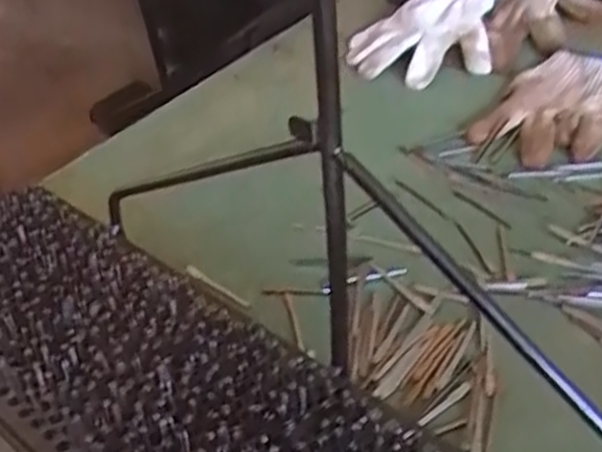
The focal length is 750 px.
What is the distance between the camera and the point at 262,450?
376mm

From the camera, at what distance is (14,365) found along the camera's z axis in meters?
0.434

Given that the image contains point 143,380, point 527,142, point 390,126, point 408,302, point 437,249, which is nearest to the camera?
point 437,249

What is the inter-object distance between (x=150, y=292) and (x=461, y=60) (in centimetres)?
47.6

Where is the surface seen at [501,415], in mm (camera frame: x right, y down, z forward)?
(129, 121, 480)

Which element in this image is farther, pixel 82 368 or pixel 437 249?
pixel 82 368

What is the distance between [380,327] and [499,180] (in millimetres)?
206

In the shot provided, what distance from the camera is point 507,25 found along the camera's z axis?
0.860 metres

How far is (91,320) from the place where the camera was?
0.449 m

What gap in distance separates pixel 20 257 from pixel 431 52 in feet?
1.598

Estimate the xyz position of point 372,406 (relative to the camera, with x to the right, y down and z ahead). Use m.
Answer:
(0.038, 0.097, 0.403)

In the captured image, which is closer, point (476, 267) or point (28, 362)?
point (28, 362)

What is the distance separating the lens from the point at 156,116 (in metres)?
0.782

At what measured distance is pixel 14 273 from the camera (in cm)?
48.8

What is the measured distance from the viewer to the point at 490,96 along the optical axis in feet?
2.576

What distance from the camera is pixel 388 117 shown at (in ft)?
2.550

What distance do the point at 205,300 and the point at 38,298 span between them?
0.105 meters

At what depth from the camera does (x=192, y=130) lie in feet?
2.667

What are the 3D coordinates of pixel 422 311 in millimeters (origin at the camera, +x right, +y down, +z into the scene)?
(89, 63, 550)

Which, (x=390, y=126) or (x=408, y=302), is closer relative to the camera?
(x=408, y=302)

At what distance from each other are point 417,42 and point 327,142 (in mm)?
512

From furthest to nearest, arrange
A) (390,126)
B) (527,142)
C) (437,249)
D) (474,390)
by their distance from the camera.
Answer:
1. (390,126)
2. (527,142)
3. (474,390)
4. (437,249)

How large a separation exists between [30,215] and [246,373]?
223mm
